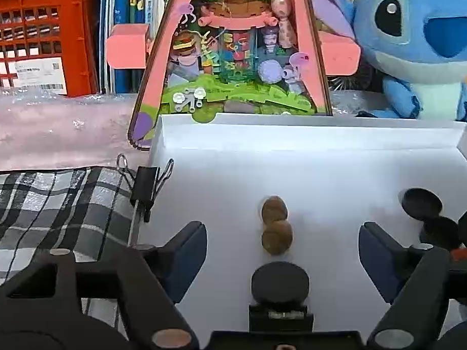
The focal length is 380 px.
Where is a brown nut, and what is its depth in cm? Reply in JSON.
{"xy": [277, 235], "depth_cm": 23.4}
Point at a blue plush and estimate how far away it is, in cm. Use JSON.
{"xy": [424, 22], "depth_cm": 29.8}
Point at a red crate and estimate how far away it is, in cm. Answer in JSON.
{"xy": [26, 24], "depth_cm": 31.4}
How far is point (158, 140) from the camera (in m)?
0.285
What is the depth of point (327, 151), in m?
0.330
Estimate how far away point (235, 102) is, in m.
0.318
